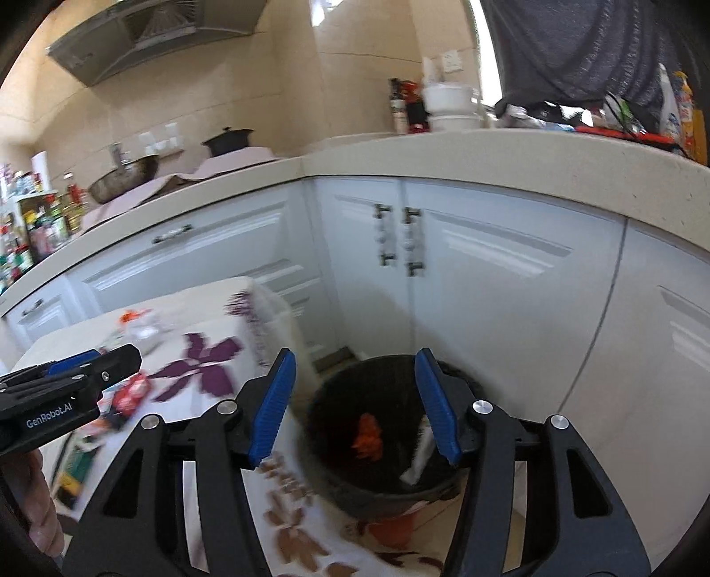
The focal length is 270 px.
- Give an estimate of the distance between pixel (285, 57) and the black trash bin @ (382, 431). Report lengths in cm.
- 134.5 cm.
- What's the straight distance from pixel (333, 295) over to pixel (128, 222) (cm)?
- 67.9 cm.
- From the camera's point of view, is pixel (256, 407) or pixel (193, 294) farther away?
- Pixel (193, 294).
